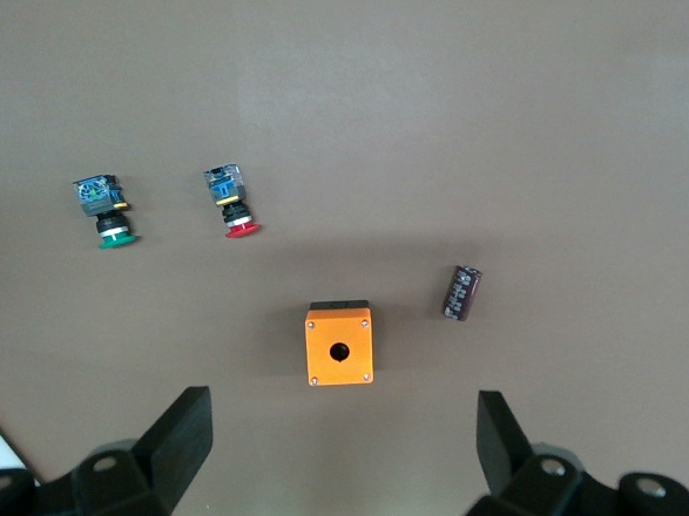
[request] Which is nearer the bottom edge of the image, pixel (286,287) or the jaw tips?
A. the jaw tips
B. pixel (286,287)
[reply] A. the jaw tips
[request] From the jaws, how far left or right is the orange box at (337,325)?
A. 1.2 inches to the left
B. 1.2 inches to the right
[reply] A. 1.2 inches to the left
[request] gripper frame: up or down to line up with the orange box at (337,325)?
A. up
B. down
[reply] B. down
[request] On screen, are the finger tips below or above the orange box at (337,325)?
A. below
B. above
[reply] A. below
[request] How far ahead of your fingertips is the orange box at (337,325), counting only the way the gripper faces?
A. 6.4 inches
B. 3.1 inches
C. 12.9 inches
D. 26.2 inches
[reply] C. 12.9 inches
